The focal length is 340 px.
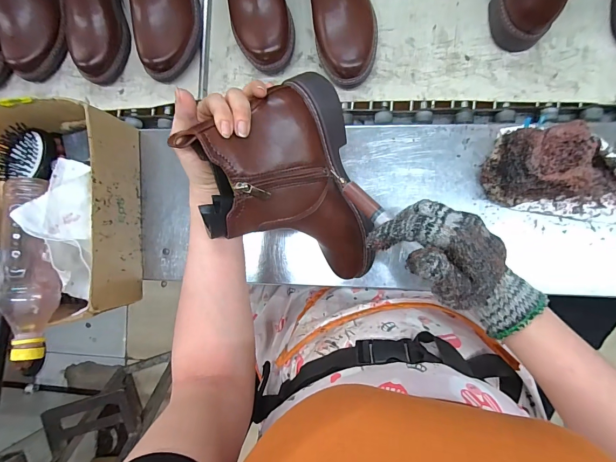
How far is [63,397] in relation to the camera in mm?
1188

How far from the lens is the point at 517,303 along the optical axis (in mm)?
291

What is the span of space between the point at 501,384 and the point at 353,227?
0.222m

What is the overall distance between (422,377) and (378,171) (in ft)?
0.925

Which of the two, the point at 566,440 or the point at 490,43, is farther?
the point at 490,43

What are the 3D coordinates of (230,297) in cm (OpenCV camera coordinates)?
(-7.9, 6.9, 34.7)

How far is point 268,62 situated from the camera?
0.509m

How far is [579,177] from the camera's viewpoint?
36.1 cm

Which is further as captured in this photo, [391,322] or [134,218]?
[134,218]

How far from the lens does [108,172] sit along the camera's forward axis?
0.448m

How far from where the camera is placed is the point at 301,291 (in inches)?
20.00

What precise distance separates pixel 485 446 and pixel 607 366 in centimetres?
17.8

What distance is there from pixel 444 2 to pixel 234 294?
1.683ft

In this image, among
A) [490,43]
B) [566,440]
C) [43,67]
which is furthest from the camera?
[43,67]

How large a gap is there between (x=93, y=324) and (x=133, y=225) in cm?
102.8

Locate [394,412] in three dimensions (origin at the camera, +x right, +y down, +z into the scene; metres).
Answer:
(0.051, 0.107, 0.195)

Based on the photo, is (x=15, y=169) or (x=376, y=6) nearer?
(x=15, y=169)

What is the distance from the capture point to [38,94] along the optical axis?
580mm

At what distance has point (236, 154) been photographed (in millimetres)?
311

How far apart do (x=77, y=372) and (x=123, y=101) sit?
47.74 inches

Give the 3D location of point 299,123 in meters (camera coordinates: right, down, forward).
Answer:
(-0.008, -0.105, 0.338)

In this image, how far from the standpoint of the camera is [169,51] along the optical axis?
1.752 ft

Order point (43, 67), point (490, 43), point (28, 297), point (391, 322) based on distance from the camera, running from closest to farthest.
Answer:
point (391, 322), point (28, 297), point (490, 43), point (43, 67)
